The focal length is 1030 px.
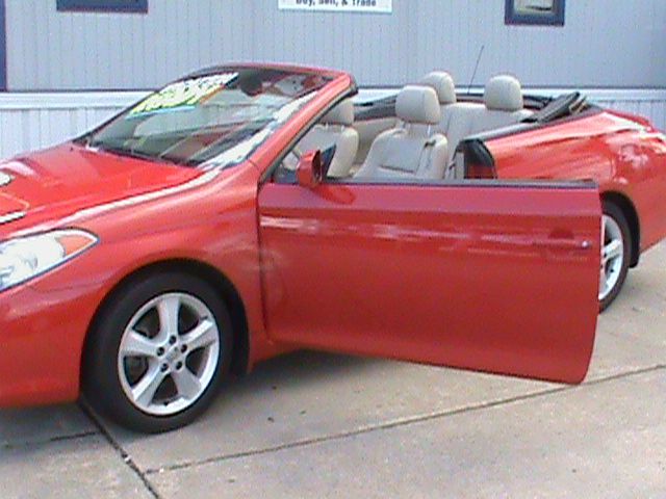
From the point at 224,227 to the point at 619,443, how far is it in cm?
195

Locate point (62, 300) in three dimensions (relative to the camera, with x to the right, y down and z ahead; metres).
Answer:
(-1.05, 0.20, 3.97)

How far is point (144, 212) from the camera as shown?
4.21m

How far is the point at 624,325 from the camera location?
6.22 m

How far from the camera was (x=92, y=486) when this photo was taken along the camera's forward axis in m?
3.94

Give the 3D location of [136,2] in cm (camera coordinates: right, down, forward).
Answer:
(-174, -219, 909)

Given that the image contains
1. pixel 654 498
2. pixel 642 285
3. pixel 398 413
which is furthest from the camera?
pixel 642 285

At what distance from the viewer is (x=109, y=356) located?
412 centimetres

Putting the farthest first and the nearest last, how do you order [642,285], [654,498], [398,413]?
[642,285]
[398,413]
[654,498]

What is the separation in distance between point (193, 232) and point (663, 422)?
2.31m

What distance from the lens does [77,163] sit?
495cm

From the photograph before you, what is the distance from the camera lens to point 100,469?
409 cm

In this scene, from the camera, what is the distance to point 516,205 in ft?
14.4

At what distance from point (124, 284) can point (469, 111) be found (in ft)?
10.7

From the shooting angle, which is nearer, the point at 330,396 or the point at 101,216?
the point at 101,216

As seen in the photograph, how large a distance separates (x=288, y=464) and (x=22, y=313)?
122cm

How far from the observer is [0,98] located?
341 inches

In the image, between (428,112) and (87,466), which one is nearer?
(87,466)

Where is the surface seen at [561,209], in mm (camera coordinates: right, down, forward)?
(966, -169, 4336)

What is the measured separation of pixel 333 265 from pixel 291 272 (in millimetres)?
186

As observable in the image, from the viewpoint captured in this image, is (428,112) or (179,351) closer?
(179,351)

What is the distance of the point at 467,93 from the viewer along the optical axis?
7707 mm

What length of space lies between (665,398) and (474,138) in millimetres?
1668
